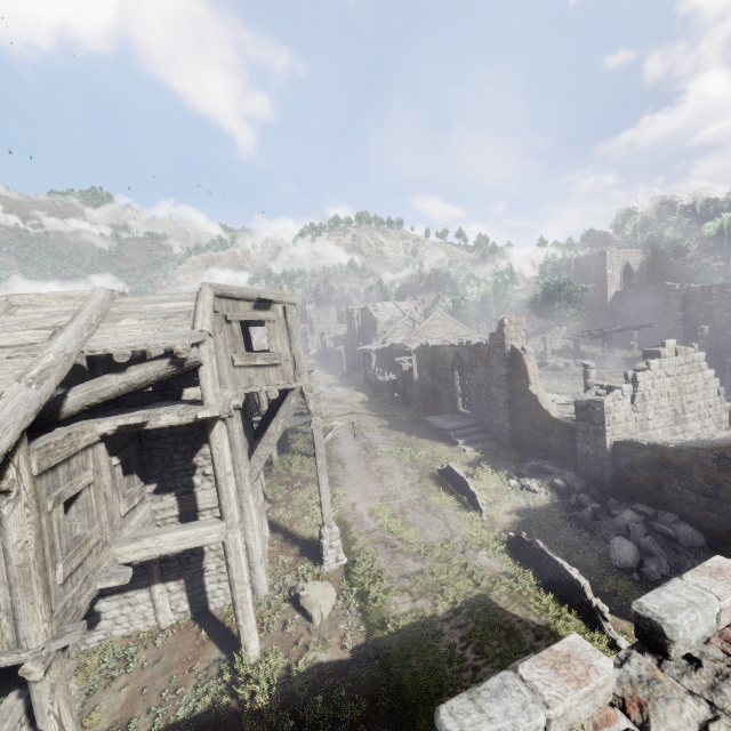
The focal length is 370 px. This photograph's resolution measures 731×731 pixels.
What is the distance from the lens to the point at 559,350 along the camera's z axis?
37.6 meters

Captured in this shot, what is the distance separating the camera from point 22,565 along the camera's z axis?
5375mm

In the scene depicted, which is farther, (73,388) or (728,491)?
(728,491)

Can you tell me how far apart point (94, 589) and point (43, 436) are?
3.04 m

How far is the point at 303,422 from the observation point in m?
20.0

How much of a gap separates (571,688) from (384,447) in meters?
17.2

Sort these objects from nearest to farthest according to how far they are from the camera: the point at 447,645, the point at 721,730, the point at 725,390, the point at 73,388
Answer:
1. the point at 721,730
2. the point at 73,388
3. the point at 447,645
4. the point at 725,390

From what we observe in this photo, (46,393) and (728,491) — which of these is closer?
(46,393)

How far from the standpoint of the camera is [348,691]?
815cm

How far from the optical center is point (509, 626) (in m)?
8.99

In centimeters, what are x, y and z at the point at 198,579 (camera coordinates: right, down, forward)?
(-479, 612, 1045)

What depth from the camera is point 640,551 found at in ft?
36.4

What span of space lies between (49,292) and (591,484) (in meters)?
18.8

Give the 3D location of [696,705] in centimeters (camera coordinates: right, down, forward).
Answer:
(248, 255, 274)

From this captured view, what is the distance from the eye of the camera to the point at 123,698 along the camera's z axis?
854 cm

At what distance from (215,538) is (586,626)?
918 cm

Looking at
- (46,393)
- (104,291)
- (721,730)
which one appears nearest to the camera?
(721,730)

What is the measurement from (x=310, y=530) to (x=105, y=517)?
7.54 meters

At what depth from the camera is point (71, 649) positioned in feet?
31.3

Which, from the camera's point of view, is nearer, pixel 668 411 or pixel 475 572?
pixel 475 572

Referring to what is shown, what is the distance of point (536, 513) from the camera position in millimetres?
13594

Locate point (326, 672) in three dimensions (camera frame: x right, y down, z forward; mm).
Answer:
(-921, 7171, 8547)

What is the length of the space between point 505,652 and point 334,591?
4742 millimetres
